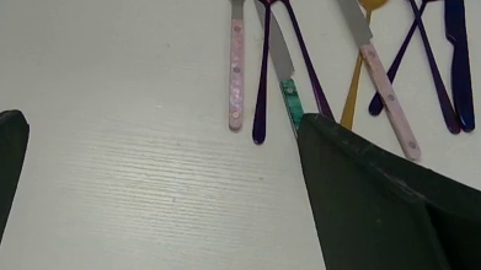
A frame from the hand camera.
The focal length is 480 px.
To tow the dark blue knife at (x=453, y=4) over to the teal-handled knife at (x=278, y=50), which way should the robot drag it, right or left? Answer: left
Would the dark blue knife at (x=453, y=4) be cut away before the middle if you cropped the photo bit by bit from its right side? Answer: yes
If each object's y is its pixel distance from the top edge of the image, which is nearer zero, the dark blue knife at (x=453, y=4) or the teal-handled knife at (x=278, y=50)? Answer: the dark blue knife
